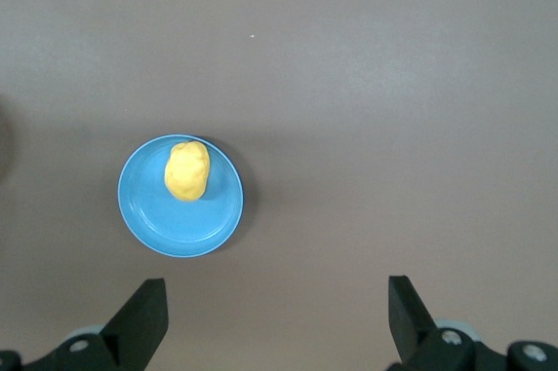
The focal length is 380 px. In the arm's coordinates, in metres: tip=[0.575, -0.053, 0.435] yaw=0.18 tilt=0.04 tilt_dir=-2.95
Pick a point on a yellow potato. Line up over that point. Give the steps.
Yellow potato: at (186, 171)
Spot straight below the gripper: (304, 152)
Gap right in the image: about -0.170 m
Gap up in the image: about -0.021 m
Image right, in the arm's axes = (cos(yaw), sin(yaw)) = (cos(0.18), sin(0.18)) = (0.984, 0.179)
Image up, in the arm's axes = (-sin(yaw), cos(yaw)) = (-0.179, 0.984)
Move = gap right * image right + gap up * image up = -0.170 * (0.984, 0.179) + (-0.021) * (-0.179, 0.984) = (-0.164, -0.051) m
New position = tip + move = (0.575, -0.053) + (-0.164, -0.051) = (0.411, -0.104) m
Length of the move = sqrt((-0.164)^2 + (-0.051)^2) = 0.172 m
Already lined up (within 0.02 m)? 0.172 >= 0.02, so no
